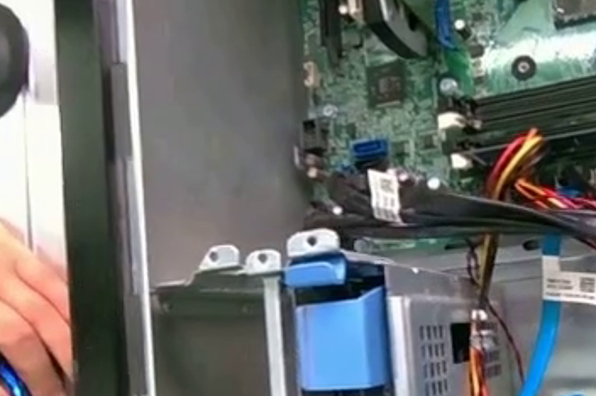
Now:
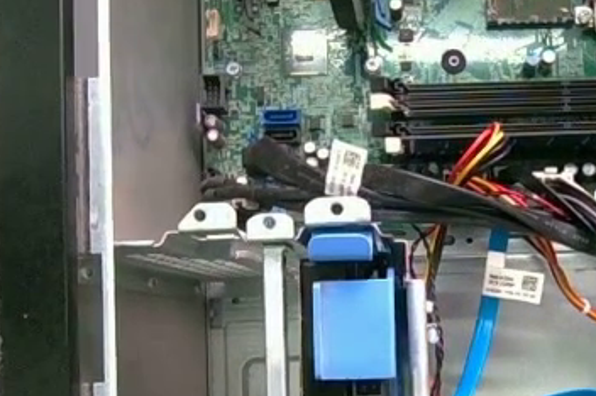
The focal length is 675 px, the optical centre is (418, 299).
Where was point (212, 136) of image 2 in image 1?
[312, 173]
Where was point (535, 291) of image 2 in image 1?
[594, 292]
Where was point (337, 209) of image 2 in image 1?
[312, 241]
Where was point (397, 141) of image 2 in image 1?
[461, 156]
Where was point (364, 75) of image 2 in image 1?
[441, 96]
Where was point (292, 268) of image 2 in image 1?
[291, 293]
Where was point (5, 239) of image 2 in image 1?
[77, 289]
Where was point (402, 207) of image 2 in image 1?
[442, 223]
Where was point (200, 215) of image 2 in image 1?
[214, 256]
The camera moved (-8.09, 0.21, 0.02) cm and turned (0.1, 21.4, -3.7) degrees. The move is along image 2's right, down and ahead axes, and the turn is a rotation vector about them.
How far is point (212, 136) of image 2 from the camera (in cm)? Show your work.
In image 1: (312, 173)
Lens distortion: small
With the camera's turn undone = (312, 173) rotated by (-0.1, -21.4, 3.7) degrees = (34, 140)
Parallax in x = 34 − 212 = -178 px
Pixels from centre = 34 − 418 = -384 px
Depth = (focal length × move right − pixels from centre × move ahead) ÷ parallax = (675 × (-8.09) − (-384) × 0.02) ÷ (-178) = (-5460.75 − (-7.68)) ÷ (-178) = -5453.07 ÷ (-178) = 30.6 cm
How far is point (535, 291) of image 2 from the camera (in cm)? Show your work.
In image 1: (594, 292)
Lens distortion: small
With the camera's turn undone = (594, 292) rotated by (-0.1, -21.4, 3.7) degrees = (338, 296)
Parallax in x = 338 − 535 = -197 px
Pixels from centre = 338 − 418 = -80 px
Depth = (focal length × move right − pixels from centre × move ahead) ÷ parallax = (675 × (-8.09) − (-80) × 0.02) ÷ (-197) = (-5460.75 − (-1.6)) ÷ (-197) = -5459.15 ÷ (-197) = 27.7 cm
